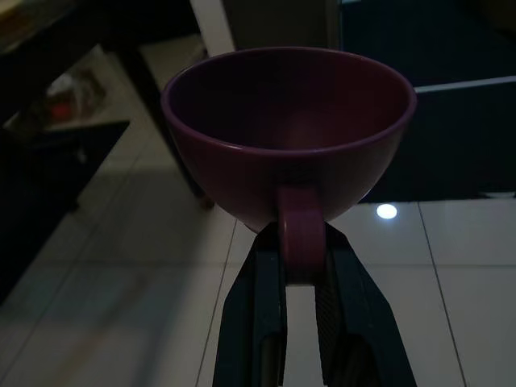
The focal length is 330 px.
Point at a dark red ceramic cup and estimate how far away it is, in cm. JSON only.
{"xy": [287, 132], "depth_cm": 17.6}
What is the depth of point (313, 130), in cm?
17.2
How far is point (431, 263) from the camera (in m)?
0.790
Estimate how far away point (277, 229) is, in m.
0.091
